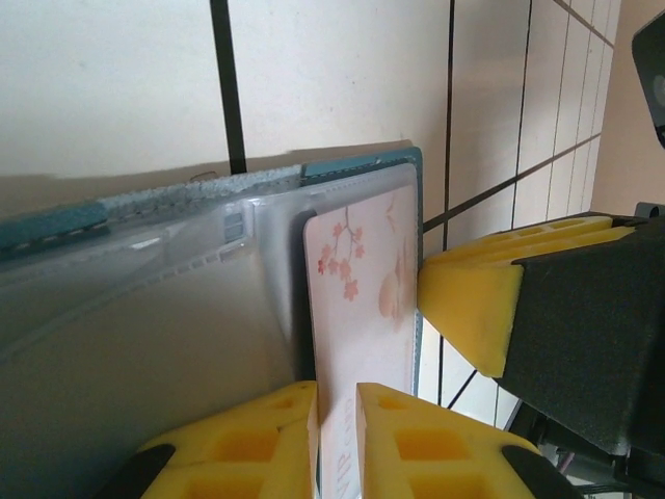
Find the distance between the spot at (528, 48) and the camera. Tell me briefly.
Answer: Close to 21.6 cm.
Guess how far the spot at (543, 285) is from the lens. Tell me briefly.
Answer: It's 10.2 cm away.
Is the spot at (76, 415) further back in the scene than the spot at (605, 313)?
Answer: No.
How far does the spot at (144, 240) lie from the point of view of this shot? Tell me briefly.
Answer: Roughly 6.5 cm.
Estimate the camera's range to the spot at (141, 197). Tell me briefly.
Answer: Approximately 6.4 cm.
